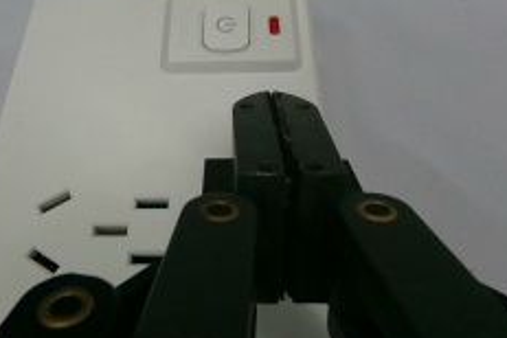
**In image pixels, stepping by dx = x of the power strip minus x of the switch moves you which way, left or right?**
Left

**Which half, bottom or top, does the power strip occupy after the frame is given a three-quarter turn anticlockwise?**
Top

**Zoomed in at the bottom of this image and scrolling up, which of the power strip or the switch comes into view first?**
The power strip

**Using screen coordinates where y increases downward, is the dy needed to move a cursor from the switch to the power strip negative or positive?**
Positive

